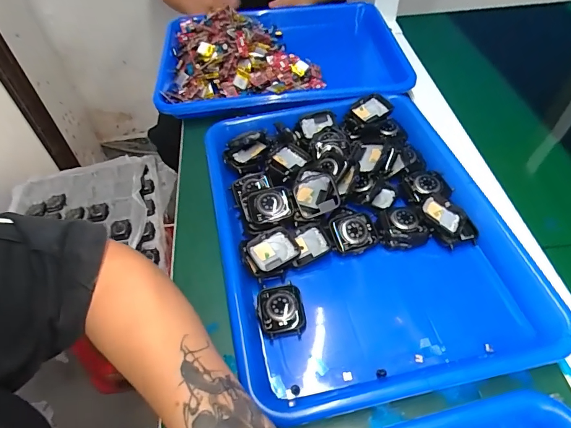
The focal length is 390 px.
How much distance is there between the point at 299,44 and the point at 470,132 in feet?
1.560

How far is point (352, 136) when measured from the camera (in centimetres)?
45.0

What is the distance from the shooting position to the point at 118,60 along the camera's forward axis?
1.250 m

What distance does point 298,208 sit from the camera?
37.1 centimetres

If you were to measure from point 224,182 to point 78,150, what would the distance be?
1073mm

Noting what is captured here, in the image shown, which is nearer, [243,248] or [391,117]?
[243,248]

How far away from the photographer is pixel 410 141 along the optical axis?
0.442 metres

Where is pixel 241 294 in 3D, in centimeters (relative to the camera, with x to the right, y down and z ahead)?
(-3.8, 6.9, 33.4)

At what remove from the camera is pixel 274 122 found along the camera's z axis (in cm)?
45.9

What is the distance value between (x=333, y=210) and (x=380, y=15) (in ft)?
1.330

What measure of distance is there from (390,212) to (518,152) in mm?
697

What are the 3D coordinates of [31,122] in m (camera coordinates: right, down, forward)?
(-0.722, -0.259, 1.087)

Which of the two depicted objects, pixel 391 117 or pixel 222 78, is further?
pixel 222 78

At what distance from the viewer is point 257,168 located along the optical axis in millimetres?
413

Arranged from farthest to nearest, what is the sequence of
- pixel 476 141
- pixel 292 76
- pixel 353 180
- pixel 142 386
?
pixel 476 141, pixel 292 76, pixel 353 180, pixel 142 386

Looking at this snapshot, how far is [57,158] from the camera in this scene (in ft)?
3.829

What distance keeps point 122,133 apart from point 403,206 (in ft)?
4.294

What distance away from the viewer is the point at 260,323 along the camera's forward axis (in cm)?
31.9

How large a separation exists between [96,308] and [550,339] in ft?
1.097

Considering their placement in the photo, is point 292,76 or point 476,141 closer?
point 292,76

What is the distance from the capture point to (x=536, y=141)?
2.893 feet

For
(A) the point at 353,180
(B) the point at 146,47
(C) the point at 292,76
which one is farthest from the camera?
(B) the point at 146,47

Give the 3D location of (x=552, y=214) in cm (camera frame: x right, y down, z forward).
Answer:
(65.0, 0.1, 97.4)
